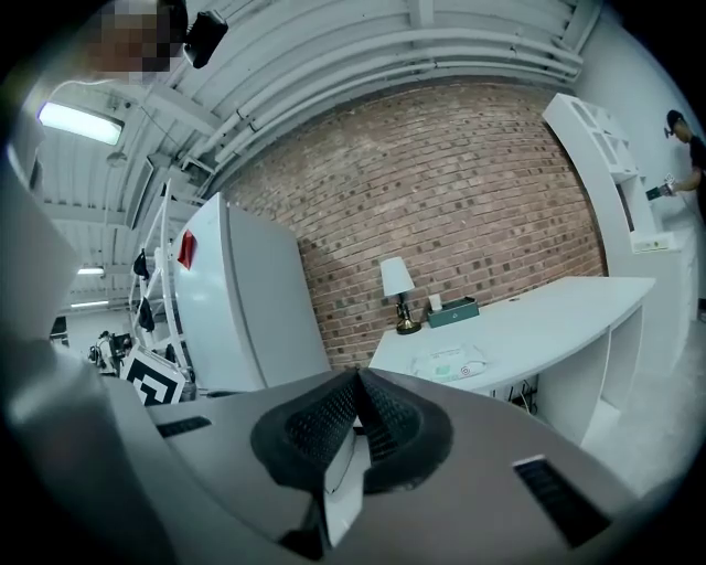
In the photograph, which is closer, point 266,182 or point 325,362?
point 325,362

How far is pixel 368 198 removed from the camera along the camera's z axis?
3.316 feet

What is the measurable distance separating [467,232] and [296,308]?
1.078 m

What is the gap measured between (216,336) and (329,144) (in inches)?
57.11

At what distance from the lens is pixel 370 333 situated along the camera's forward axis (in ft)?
3.363

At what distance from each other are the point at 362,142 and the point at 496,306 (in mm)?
1385

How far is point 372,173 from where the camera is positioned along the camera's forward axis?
39.40 inches

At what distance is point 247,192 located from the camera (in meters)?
1.307

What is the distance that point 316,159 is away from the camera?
3.649 ft

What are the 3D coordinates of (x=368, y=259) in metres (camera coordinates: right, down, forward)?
(0.078, -0.143, 1.019)

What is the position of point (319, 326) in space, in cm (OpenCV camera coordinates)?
(-25.4, 29.6, 111.7)

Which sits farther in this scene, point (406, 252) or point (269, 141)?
point (269, 141)

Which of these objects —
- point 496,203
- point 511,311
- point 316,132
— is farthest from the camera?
point 316,132

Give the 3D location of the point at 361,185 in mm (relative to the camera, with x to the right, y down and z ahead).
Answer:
(33, -647, 1023)

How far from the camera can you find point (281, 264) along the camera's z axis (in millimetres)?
857

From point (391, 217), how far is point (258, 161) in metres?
1.435

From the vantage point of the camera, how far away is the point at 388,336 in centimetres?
89.8

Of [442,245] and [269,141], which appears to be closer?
[442,245]

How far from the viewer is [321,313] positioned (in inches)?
43.68

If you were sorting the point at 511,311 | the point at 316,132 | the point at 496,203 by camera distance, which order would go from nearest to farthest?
the point at 511,311
the point at 496,203
the point at 316,132

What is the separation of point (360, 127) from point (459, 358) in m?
1.553

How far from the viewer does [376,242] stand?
3.297ft

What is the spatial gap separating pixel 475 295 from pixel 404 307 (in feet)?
1.461
